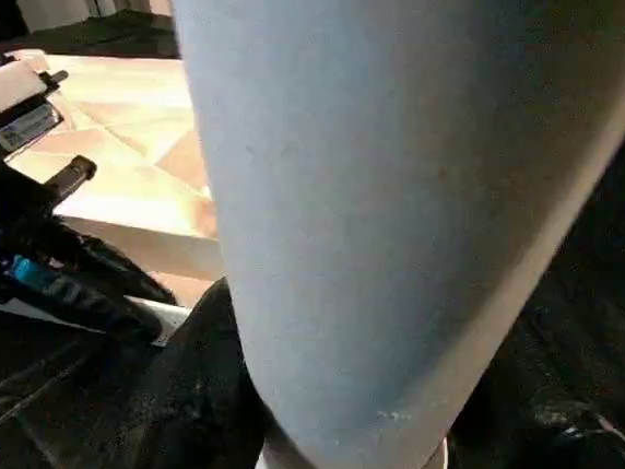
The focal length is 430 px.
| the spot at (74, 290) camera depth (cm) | 22.0 |
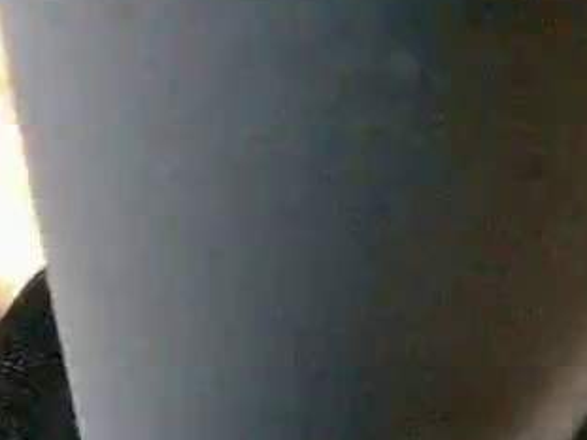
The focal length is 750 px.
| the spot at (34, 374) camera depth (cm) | 7.1 |
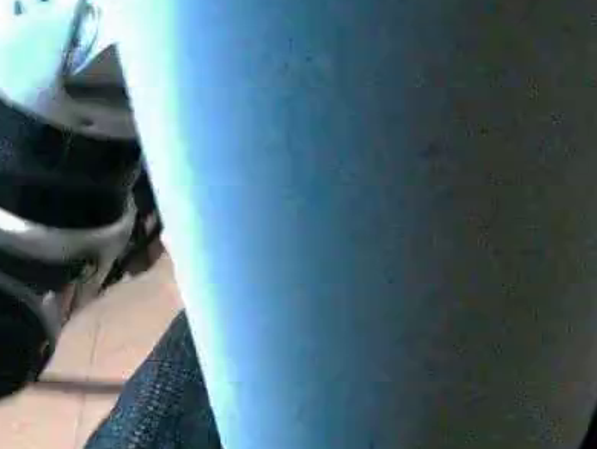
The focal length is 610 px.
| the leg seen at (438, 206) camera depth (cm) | 4.3 |
